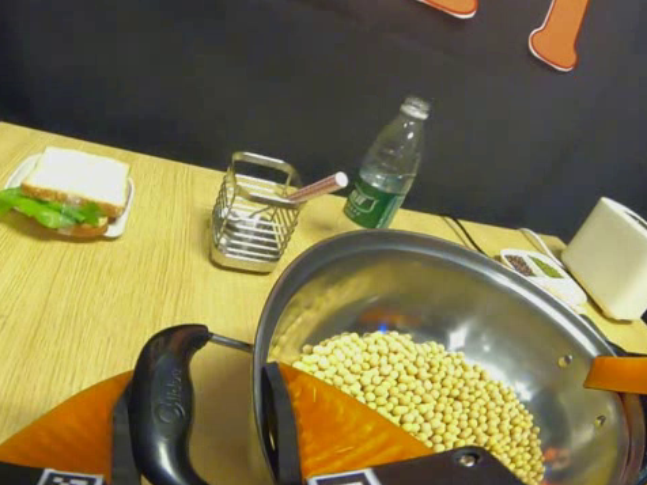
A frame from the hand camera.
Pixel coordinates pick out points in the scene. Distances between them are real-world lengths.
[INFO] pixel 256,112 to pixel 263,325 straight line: 0.60 m
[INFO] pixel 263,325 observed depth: 0.16 m
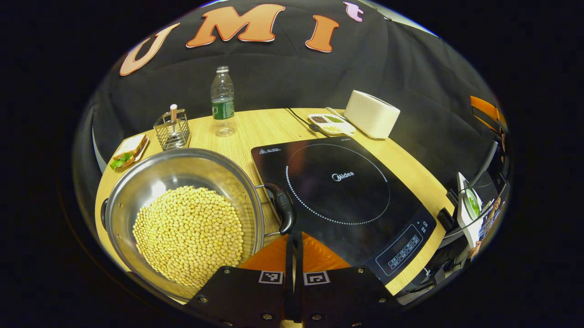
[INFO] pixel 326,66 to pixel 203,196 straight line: 0.79 m
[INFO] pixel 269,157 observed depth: 0.25 m
